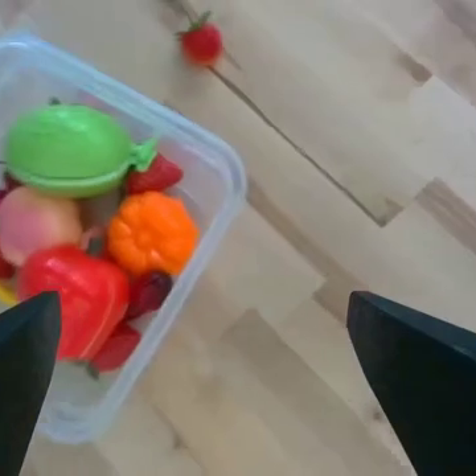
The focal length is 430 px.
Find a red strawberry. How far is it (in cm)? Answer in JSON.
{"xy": [161, 176], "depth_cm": 25.4}
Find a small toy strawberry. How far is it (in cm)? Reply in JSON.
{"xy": [200, 39], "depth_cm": 26.7}
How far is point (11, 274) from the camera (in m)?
0.278
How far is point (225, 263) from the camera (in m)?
0.270
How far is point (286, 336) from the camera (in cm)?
25.9
